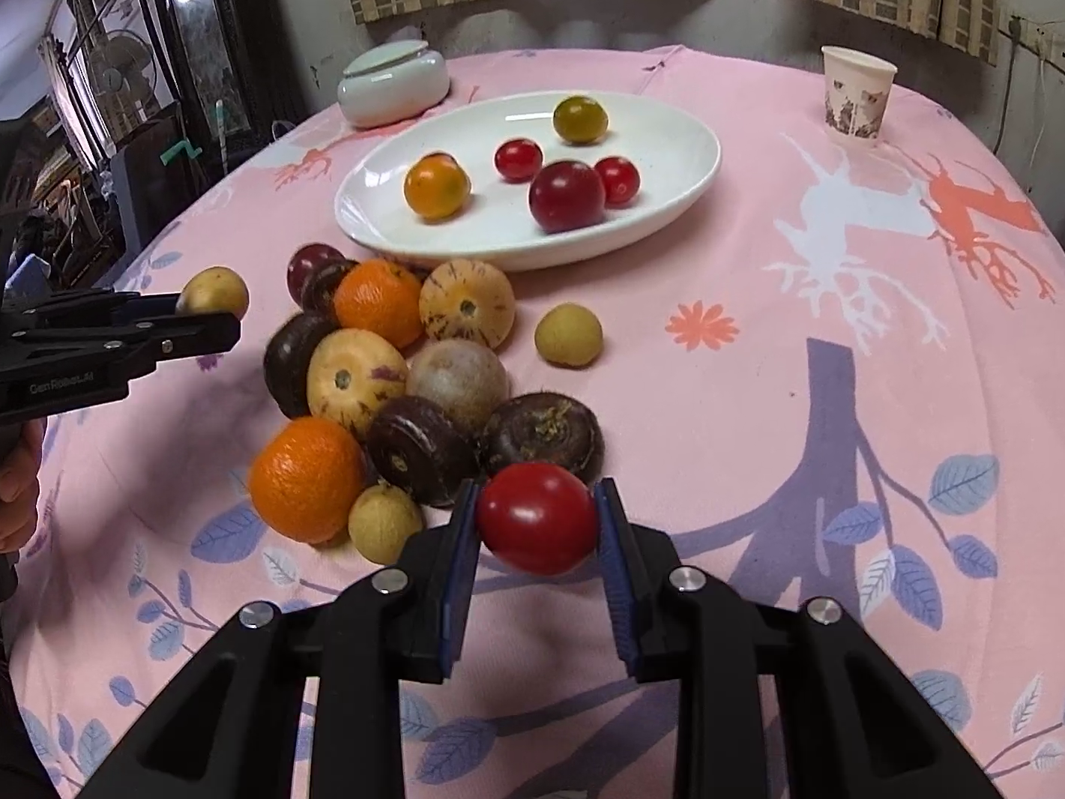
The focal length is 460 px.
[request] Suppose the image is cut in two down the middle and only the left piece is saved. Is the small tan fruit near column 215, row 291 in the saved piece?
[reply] yes
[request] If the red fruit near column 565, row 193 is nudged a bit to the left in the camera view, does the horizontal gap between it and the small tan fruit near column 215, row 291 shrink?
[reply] yes
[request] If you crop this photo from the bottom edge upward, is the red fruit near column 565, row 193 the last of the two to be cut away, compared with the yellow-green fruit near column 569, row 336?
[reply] yes
